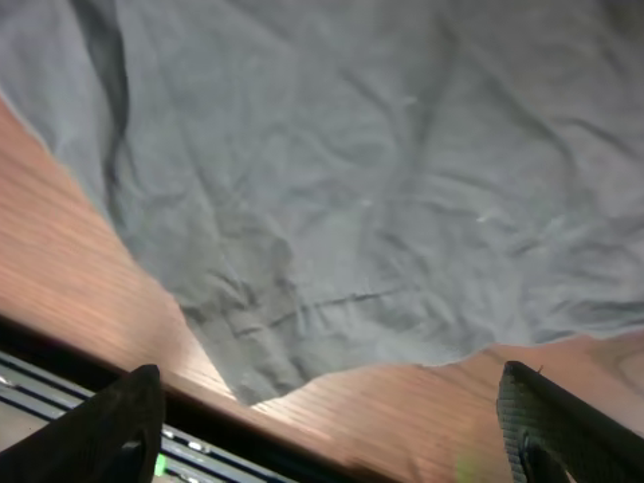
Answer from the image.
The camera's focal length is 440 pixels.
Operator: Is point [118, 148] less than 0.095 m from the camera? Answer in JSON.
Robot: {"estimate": false}
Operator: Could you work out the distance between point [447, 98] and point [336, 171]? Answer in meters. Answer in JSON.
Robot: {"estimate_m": 0.057}
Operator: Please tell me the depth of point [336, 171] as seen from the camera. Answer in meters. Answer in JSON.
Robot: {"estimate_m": 0.201}
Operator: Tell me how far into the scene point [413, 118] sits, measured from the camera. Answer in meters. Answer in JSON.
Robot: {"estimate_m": 0.184}
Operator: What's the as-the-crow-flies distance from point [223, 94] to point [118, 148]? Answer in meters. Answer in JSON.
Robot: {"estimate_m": 0.063}
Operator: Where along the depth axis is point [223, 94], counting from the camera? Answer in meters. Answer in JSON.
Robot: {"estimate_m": 0.196}
